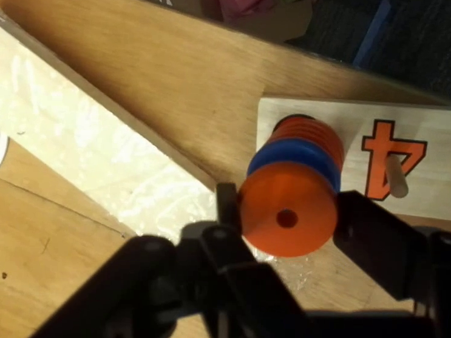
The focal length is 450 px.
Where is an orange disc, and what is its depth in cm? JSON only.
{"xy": [289, 195], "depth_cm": 15.5}
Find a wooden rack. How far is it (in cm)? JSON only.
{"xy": [444, 173], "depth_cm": 20.9}
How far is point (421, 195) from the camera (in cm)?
21.5
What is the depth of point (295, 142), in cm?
17.8
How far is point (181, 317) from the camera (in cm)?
12.1
